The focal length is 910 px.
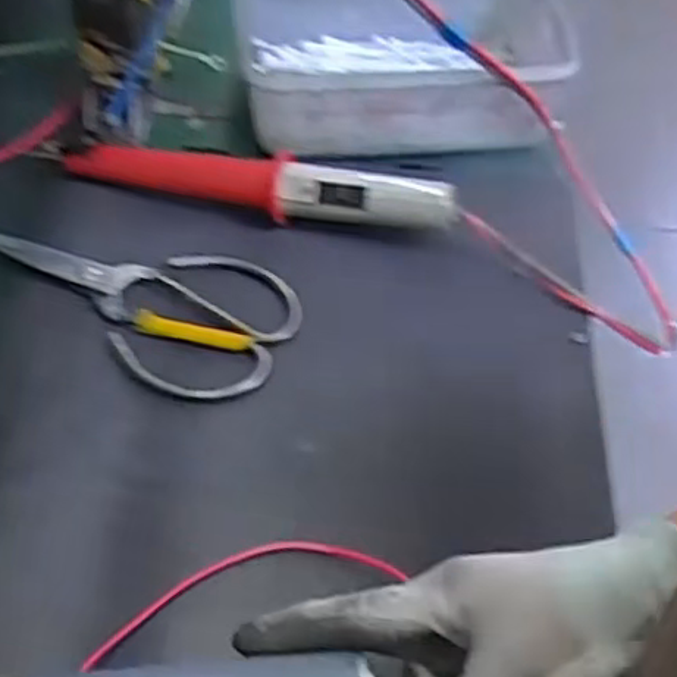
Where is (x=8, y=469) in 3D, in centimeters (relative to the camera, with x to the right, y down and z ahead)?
(-17.0, 6.8, 46.6)

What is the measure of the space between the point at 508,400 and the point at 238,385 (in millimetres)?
151

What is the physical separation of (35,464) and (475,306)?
0.270 meters

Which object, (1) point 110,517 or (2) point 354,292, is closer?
(1) point 110,517

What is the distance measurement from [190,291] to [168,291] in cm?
1.3

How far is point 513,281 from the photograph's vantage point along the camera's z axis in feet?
1.884

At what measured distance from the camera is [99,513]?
0.449 m

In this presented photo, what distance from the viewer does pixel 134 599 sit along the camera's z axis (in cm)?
42.7

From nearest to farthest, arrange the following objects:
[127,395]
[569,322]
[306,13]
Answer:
[127,395], [569,322], [306,13]

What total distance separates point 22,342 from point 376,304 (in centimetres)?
20.8

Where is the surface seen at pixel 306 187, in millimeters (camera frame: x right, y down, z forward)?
(-20, -93, 582)

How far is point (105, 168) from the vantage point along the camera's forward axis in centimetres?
62.3

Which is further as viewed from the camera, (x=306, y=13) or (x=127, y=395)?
(x=306, y=13)

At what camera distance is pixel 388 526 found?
1.410 feet

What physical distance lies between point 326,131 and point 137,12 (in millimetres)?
155

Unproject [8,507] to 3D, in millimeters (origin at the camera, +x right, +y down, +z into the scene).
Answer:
(-163, 84, 445)

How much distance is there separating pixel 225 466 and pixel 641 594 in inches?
9.00

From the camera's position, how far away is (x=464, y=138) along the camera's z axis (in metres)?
0.659

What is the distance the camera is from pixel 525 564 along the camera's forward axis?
0.346 meters

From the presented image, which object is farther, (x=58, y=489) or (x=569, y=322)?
(x=569, y=322)

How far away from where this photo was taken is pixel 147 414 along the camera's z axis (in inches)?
19.55

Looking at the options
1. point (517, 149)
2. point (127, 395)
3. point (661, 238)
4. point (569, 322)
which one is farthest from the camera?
point (661, 238)

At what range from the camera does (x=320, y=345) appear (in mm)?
532
